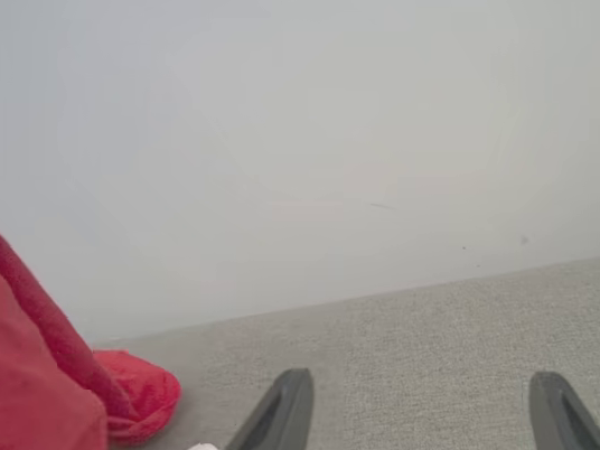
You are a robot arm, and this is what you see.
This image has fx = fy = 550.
Check: the surface at (575, 301) nearer than 50 cm to camera? Answer: Yes.
I'd like to know the distance between the surface at (320, 281) and the surface at (376, 141). Answer: 16 cm.
Which sits in front relative to the camera, the surface at (588, 3) or the surface at (282, 227)? Answer: The surface at (588, 3).
Report the depth value at the surface at (320, 281). Answer: 59 cm.
